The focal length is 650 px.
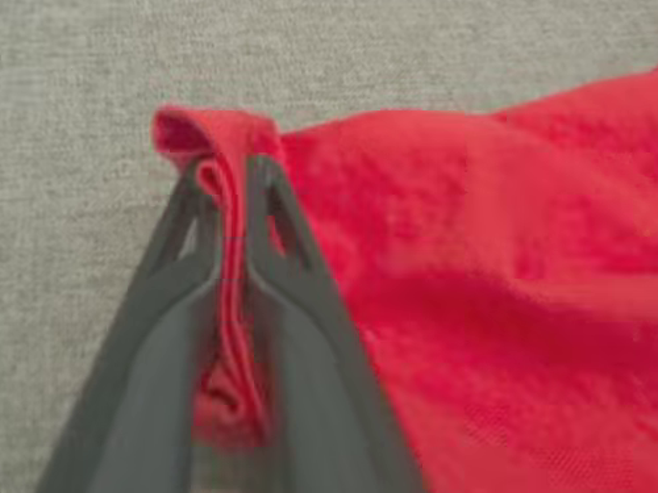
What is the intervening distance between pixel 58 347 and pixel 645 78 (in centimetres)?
13.1

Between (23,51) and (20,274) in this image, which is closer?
(20,274)

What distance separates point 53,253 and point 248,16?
0.080m

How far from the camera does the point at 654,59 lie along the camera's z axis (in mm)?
175

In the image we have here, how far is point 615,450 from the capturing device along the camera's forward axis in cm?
10.7

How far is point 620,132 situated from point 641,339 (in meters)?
0.047

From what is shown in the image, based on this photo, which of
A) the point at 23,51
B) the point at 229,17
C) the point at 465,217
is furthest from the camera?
the point at 229,17

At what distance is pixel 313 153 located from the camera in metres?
0.116

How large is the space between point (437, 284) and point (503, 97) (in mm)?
65

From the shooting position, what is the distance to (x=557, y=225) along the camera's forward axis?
12.2 cm

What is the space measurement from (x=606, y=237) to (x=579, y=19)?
3.33 inches

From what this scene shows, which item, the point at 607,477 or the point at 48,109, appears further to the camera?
the point at 48,109

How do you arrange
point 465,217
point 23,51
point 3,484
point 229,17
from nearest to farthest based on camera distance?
1. point 3,484
2. point 465,217
3. point 23,51
4. point 229,17

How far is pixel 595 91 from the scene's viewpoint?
0.475 feet

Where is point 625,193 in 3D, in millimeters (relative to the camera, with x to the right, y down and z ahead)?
(54, -10, 130)

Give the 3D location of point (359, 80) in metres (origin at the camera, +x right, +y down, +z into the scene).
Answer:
(0.007, -0.039, 0.150)

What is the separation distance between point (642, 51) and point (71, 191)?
0.487 feet

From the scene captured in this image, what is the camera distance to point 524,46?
0.168m

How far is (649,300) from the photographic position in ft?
0.367

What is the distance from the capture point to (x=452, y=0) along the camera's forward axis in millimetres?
175

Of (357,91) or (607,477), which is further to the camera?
(357,91)

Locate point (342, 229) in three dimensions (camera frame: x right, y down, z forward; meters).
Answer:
(0.002, -0.003, 0.114)

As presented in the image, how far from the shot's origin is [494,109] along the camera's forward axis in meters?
0.153
